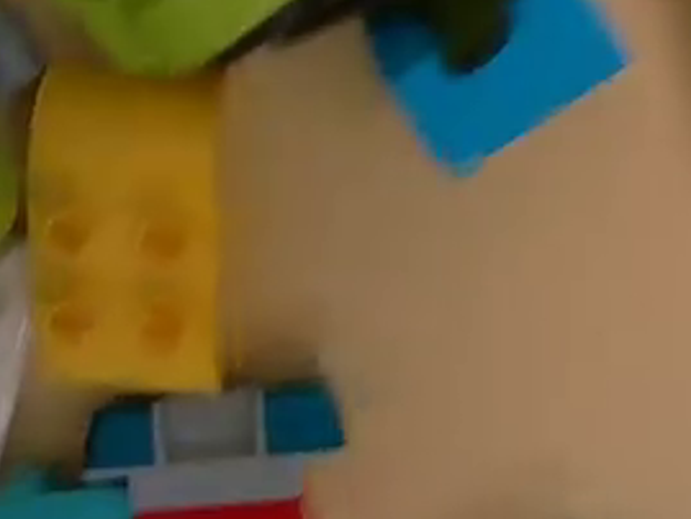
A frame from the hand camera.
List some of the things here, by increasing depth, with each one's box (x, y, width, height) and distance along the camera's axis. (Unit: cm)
yellow toy brick: [28, 67, 193, 326], 16.8 cm
blue toy brick: [262, 383, 82, 72], 19.1 cm
teal toy brick: [85, 380, 259, 100], 19.2 cm
blue toy brick: [85, 401, 74, 74], 19.2 cm

